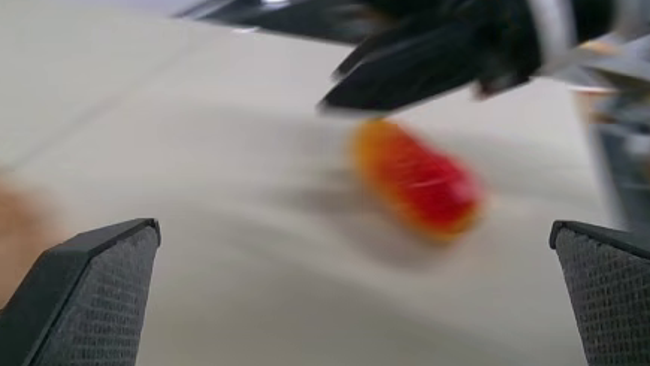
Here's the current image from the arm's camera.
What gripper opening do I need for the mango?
4.7 cm
